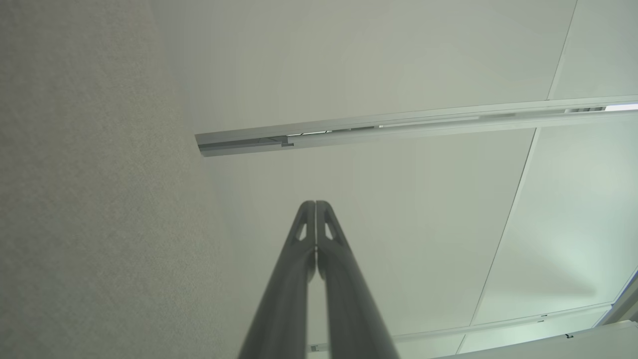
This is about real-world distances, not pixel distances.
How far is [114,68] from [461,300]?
139.9 cm

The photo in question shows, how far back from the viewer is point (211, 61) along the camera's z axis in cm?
57.0

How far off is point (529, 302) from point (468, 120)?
3.675ft

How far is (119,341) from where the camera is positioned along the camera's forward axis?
0.578 feet

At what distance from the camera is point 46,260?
132 millimetres

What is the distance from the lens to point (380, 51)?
591mm

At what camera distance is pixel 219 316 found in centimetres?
36.2

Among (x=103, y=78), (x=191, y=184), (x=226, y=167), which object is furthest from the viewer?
(x=226, y=167)

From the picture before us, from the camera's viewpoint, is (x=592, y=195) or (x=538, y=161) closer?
(x=538, y=161)

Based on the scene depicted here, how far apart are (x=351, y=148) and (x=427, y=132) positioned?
227 mm

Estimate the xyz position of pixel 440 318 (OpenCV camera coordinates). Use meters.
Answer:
(0.598, 0.630, 1.186)

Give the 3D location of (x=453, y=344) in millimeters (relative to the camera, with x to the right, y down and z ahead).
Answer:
(743, 848, 1320)

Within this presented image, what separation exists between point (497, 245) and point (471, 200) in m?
0.294

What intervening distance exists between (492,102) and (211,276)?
81.7cm

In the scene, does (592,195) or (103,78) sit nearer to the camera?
(103,78)

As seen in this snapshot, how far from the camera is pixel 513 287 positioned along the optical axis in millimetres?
1122

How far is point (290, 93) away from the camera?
624 millimetres

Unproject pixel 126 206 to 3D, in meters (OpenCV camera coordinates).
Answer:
(-0.162, 0.013, 0.202)

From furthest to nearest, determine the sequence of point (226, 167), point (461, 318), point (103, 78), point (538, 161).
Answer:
1. point (461, 318)
2. point (538, 161)
3. point (226, 167)
4. point (103, 78)

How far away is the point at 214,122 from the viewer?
25.31 inches

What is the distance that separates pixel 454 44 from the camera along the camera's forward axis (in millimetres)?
598

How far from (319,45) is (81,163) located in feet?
1.807

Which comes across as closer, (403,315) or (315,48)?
(315,48)
